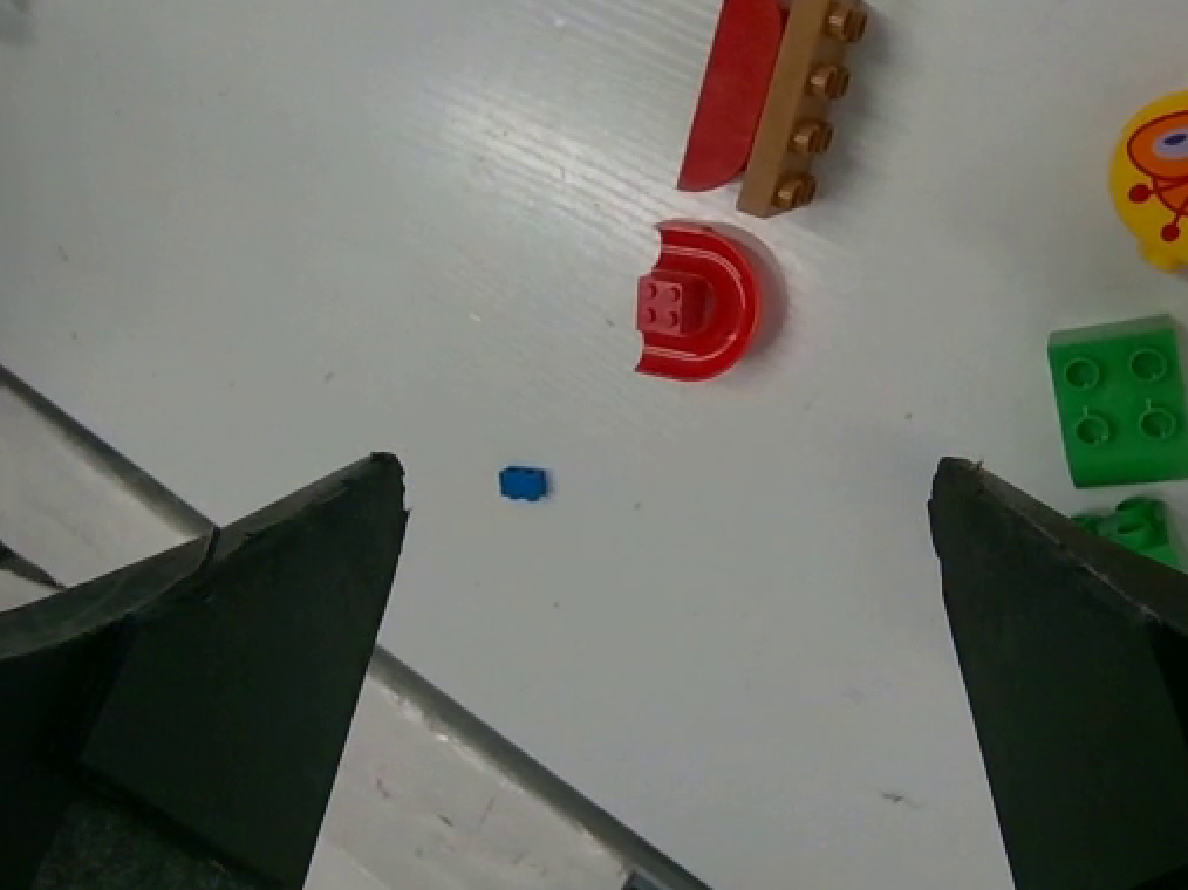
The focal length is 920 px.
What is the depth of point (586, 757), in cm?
37.9
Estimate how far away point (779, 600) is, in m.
0.323
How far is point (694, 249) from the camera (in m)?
0.295
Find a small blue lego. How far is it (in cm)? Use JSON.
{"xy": [523, 483], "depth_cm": 34.9}
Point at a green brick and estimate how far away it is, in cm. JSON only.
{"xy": [1116, 373], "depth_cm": 24.3}
